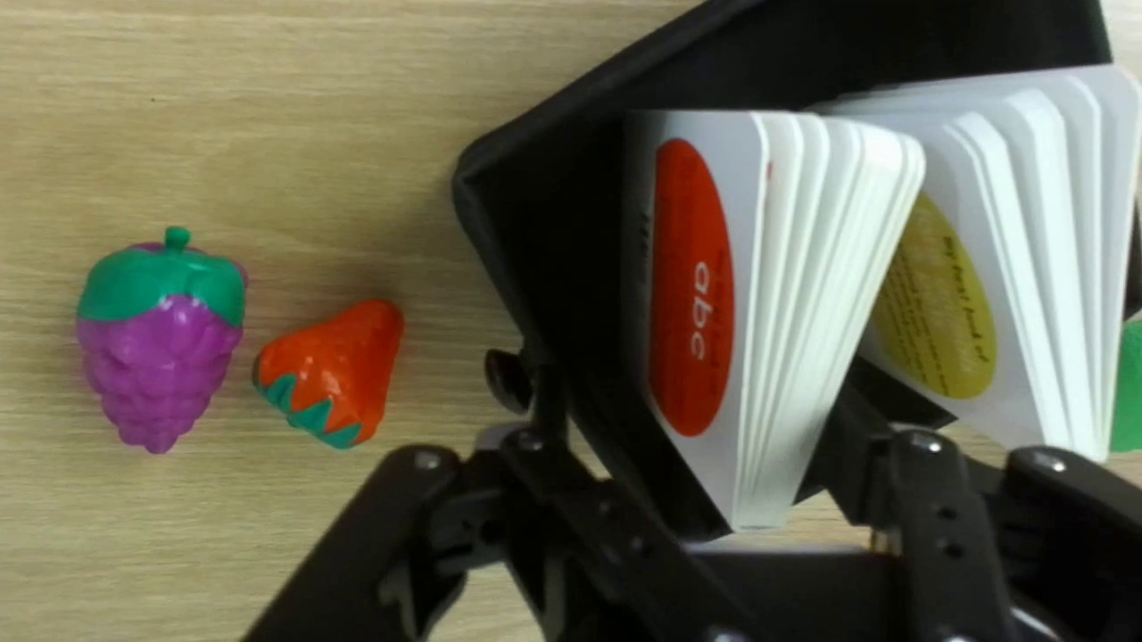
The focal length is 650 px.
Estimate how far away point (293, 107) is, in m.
0.214
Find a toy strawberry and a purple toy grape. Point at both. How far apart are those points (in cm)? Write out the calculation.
Toy strawberry: at (334, 375), depth ~ 20.5 cm
Purple toy grape: at (165, 348), depth ~ 19.0 cm
Offset in the image plane ~ 4.5 cm
Depth offset = 20.5 - 19.0 = 1.5 cm
Total distance = sqrt(offset in the image plane**2 + depth offset**2) = sqrt(4.5**2 + 1.5**2) = 4.7 cm
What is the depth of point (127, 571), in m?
0.264
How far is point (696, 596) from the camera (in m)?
0.076
